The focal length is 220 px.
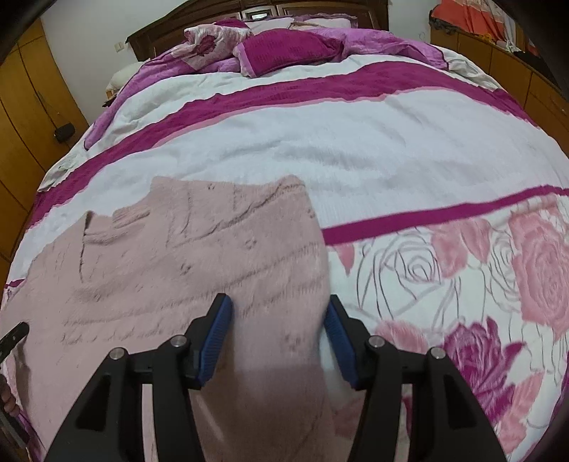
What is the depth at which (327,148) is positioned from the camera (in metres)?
0.186

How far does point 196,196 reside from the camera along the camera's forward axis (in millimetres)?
180

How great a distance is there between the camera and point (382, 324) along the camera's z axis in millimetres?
105

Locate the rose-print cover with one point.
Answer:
(498, 277)

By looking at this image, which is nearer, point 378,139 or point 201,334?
point 201,334

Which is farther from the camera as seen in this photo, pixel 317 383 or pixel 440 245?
pixel 440 245

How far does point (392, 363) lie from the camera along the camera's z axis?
59 millimetres

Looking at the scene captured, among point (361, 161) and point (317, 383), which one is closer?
point (317, 383)

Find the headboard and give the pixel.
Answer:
(159, 32)

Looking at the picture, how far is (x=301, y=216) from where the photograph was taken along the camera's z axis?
137mm

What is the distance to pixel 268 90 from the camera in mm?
324

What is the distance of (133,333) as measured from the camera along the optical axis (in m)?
0.118

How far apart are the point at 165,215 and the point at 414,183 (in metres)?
0.215

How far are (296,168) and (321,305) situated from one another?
4.90 inches

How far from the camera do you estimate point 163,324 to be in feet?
0.391

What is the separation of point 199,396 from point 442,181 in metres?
0.232

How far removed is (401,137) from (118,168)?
375mm

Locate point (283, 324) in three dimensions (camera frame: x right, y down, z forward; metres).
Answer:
(0.004, 0.040, 0.101)

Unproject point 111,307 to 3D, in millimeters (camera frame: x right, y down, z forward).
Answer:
(-134, 54, 136)
